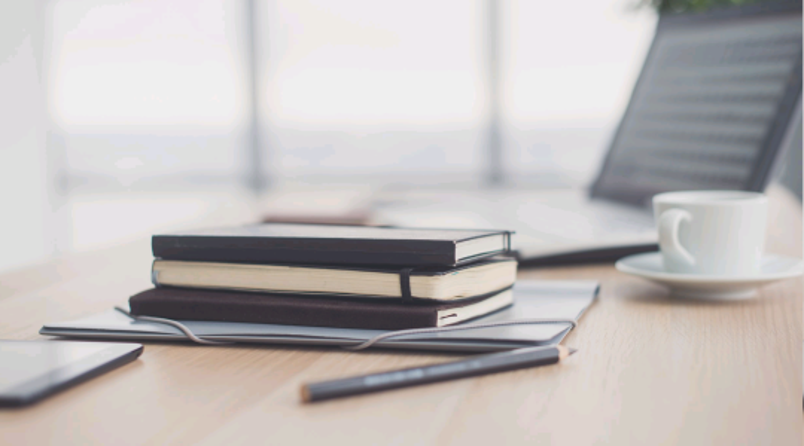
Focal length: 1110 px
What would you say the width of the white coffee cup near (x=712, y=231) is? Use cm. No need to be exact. Around 8 centimetres.
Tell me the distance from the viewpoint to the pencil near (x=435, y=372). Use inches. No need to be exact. Around 24 inches.
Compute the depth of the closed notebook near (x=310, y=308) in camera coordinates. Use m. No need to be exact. Around 0.68 metres.
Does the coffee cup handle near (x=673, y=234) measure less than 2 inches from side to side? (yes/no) Yes.
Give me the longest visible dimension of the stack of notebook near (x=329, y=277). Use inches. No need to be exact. Around 9 inches.
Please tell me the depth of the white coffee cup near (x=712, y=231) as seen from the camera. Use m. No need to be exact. Around 0.79 metres.
